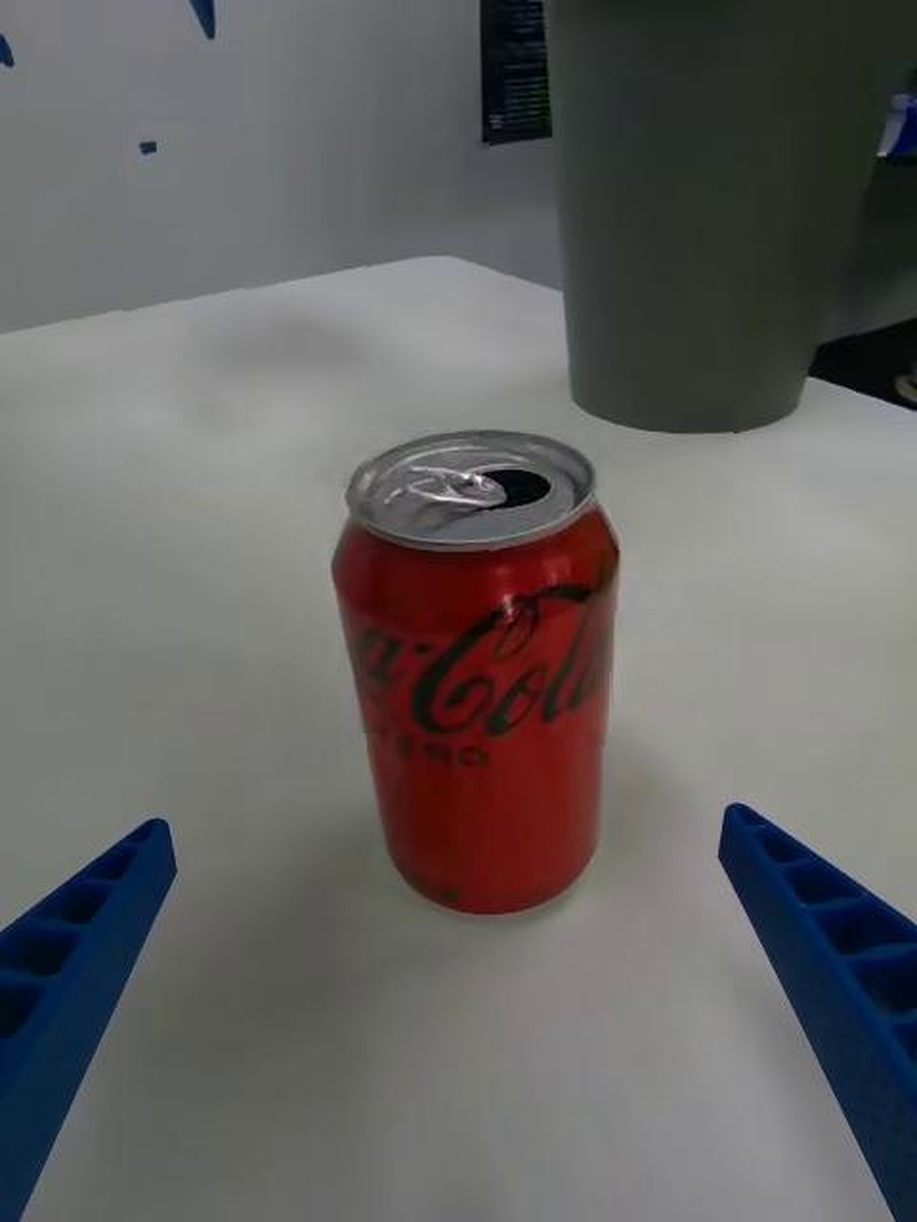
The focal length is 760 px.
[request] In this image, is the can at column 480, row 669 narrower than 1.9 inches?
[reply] No
